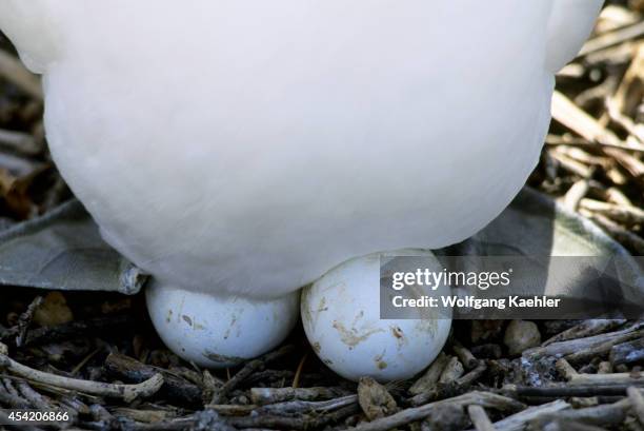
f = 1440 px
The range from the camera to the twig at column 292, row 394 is 47.7 cm.
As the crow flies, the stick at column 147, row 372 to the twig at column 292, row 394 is 5.3 cm.
